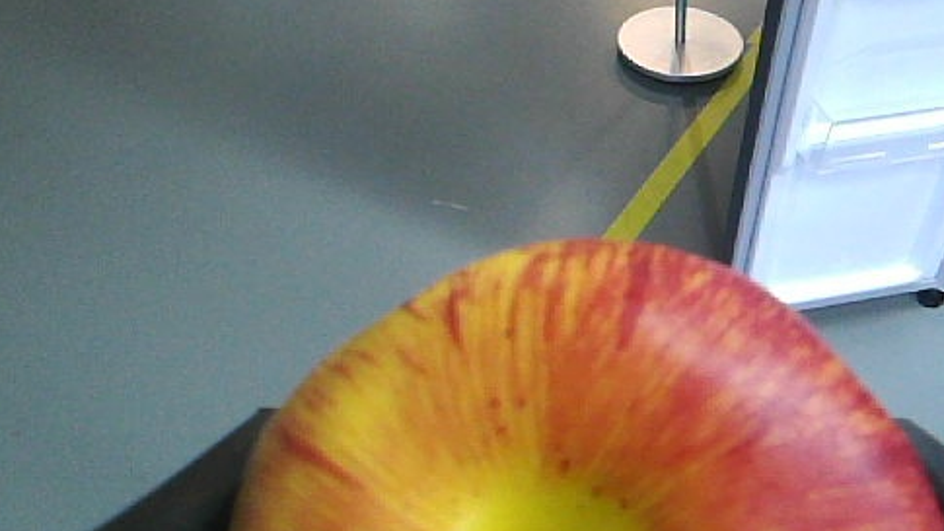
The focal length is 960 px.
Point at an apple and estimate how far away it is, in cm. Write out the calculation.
Pixel: (588, 498)
Edge pixels: (242, 490), (929, 490)
Apparent span = 929 - 242 = 687 px
Real span ≈ 6.4 cm
Depth = focal length · real span / apparent span = 960 · 6.4 / 687 = 8.9 cm
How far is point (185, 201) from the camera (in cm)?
175.1
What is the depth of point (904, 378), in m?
1.485
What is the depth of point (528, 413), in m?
0.089
